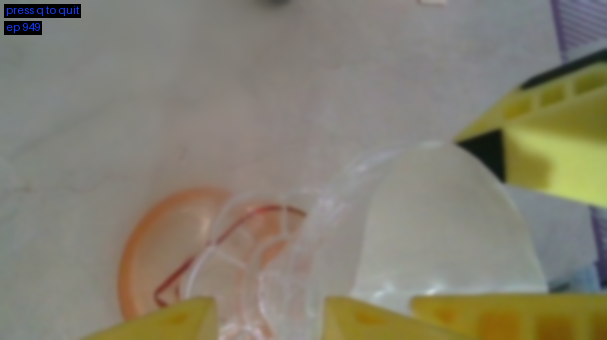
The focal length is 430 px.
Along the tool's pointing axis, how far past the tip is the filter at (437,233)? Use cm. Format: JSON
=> {"answer_cm": 5.3}
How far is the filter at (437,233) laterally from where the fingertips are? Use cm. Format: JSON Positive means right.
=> {"right_cm": 5.8}
